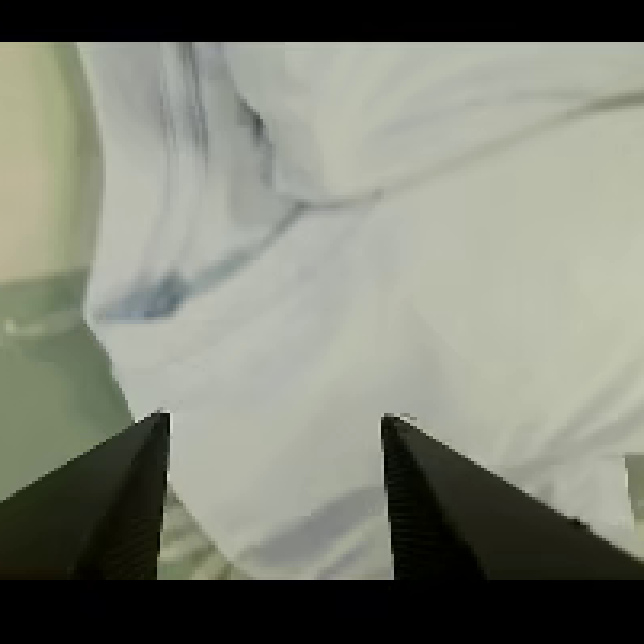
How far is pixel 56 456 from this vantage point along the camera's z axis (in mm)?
272

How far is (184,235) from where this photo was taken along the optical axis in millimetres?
252

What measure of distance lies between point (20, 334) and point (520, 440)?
0.850ft

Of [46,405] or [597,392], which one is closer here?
[46,405]

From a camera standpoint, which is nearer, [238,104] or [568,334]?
[238,104]

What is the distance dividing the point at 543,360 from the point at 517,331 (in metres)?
0.030

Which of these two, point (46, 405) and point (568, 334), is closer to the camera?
point (46, 405)

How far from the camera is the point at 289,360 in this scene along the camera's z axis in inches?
11.81

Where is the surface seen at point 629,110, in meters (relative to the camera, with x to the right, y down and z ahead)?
(0.123, -0.085, 0.315)

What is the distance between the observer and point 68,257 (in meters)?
0.238

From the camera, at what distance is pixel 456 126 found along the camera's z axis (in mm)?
280

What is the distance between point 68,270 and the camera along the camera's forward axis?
0.788 feet

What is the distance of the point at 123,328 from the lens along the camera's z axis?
259 mm

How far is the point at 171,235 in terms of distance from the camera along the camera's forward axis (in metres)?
0.250

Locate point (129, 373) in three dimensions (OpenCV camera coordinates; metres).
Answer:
(-0.068, 0.018, 0.269)

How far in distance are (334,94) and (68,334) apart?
0.118 m

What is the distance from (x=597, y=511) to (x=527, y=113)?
0.278 meters

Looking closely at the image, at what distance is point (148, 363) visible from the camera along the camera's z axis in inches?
10.65

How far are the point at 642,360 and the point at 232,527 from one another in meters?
0.234

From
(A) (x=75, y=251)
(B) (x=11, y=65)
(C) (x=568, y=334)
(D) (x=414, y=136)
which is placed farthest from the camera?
(C) (x=568, y=334)

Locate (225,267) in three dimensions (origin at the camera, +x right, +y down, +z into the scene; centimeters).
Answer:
(-3.3, -1.9, 26.6)

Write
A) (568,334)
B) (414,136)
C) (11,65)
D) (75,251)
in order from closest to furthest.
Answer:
(11,65) < (75,251) < (414,136) < (568,334)

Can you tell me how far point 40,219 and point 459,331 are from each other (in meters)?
0.184
